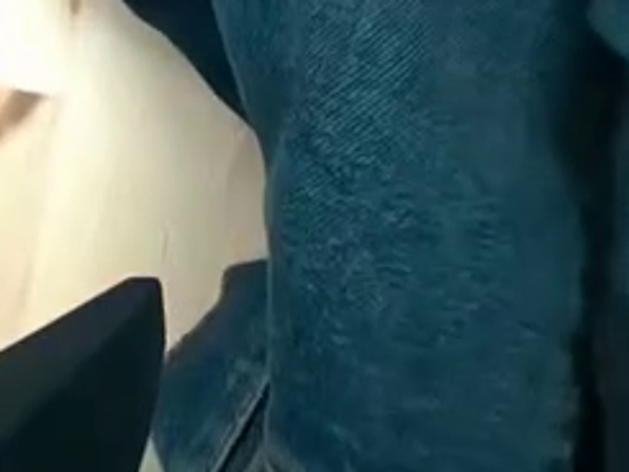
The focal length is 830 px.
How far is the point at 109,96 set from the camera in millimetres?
196

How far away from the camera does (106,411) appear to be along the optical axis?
91 mm

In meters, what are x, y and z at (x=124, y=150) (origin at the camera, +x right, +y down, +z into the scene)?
(-0.045, -0.021, 0.197)

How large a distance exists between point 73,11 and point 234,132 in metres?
0.05

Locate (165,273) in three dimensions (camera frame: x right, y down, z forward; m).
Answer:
(-0.036, 0.009, 0.200)

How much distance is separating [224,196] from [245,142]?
1.4cm

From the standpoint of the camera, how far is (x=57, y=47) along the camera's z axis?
0.19m

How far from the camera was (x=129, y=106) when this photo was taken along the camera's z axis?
19.7 cm

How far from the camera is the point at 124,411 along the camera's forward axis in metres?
0.10

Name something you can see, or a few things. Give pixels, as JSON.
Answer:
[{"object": "denim", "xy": [432, 124]}]

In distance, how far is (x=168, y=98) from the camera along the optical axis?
0.20m

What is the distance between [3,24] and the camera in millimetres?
190

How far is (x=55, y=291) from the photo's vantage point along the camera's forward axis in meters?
0.19
